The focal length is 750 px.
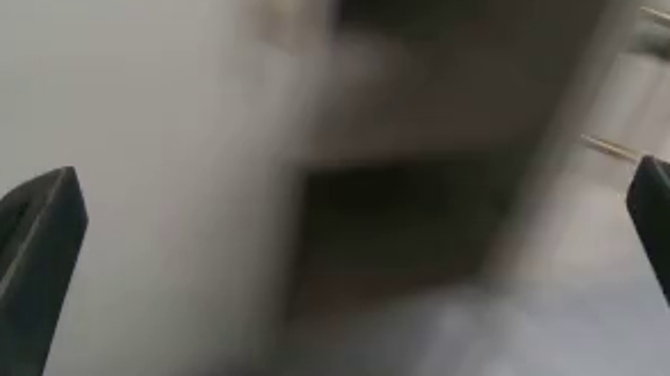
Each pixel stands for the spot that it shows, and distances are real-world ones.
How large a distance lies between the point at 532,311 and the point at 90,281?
0.753 m

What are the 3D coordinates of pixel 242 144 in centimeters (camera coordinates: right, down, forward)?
(-8.1, -3.7, 64.9)

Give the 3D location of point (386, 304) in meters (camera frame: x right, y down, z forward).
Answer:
(0.066, 0.150, 0.948)

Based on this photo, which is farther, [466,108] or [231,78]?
[466,108]

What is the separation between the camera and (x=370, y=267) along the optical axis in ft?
2.878

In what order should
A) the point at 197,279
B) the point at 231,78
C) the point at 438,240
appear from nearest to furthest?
the point at 231,78, the point at 197,279, the point at 438,240

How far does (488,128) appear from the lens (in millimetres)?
797

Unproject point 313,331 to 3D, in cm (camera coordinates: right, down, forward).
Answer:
(-2.7, 17.9, 91.1)

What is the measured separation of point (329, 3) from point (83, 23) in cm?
19.3

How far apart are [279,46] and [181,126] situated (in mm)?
103

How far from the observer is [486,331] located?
112.9cm

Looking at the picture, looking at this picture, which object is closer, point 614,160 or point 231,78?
point 231,78

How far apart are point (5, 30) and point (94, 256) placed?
239 mm

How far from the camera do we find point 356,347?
1068 millimetres

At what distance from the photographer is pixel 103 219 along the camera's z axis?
629 mm

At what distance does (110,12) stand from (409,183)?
389mm

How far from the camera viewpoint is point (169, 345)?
0.786m

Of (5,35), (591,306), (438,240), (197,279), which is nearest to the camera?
(5,35)

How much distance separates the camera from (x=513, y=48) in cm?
73.1

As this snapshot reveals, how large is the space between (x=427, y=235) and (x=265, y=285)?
21.1 centimetres

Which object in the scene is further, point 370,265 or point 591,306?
point 591,306

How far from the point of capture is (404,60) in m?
0.676

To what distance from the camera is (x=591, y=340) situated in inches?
45.59
